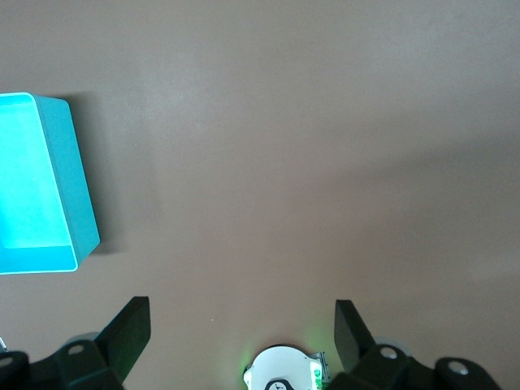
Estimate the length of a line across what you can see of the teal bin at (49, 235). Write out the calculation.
Actual span ≈ 32.6 cm
Edges: (49, 97), (49, 271)
Span in the image = 271 - 97 = 174 px
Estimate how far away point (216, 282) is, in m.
0.69
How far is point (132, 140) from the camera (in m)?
0.61
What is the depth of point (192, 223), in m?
0.66
